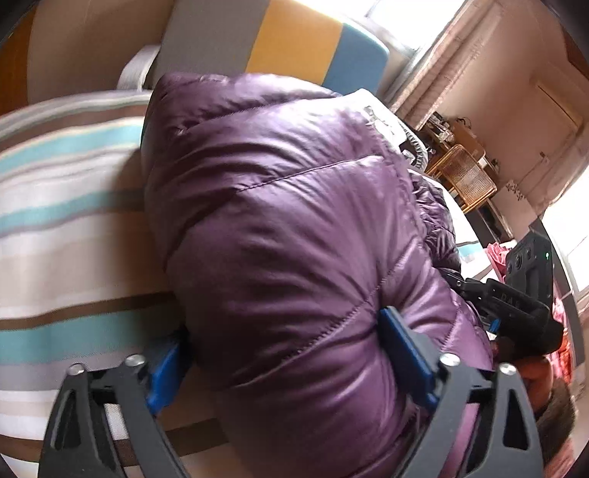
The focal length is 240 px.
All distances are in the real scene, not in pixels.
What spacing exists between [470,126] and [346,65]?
1.663 metres

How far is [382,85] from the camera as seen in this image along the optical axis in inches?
51.17

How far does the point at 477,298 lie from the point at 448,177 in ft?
4.874

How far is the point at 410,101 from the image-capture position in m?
1.282

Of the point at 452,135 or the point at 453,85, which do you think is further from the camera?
the point at 452,135

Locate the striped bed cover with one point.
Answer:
(60, 223)

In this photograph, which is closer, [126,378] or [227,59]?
[126,378]

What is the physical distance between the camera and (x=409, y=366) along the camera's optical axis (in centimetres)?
6.8

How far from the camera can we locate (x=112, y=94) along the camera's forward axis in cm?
23.4

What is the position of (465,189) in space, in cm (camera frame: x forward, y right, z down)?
(127.4, 116.6, -34.4)

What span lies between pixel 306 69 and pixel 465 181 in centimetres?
124.2

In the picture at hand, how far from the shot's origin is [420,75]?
110.1 centimetres

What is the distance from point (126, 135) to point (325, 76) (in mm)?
1044

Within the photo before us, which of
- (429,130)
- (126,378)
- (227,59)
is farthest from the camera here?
(429,130)

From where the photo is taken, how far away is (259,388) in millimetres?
64

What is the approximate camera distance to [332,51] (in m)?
0.832

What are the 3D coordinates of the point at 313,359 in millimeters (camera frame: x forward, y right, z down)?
(65, 6, 37)

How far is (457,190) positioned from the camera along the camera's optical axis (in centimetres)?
130.7
